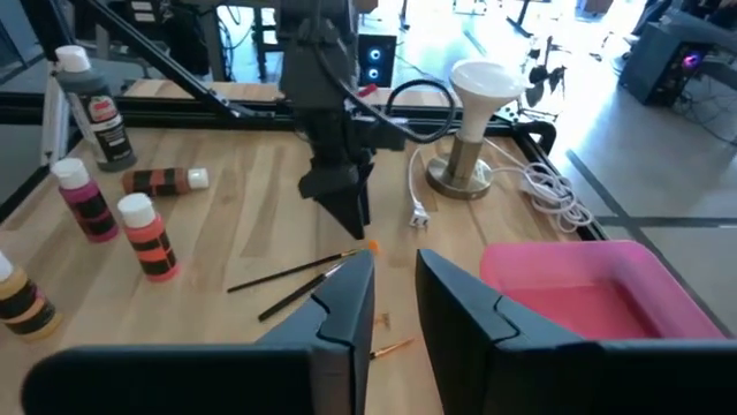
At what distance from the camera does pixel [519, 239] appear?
48.8 centimetres
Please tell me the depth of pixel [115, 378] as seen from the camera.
3.4 centimetres
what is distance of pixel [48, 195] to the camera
48.4 centimetres
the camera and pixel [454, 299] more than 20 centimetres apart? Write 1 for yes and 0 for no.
0
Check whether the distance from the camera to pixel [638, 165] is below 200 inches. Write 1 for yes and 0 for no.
1
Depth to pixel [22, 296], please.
30.8 centimetres
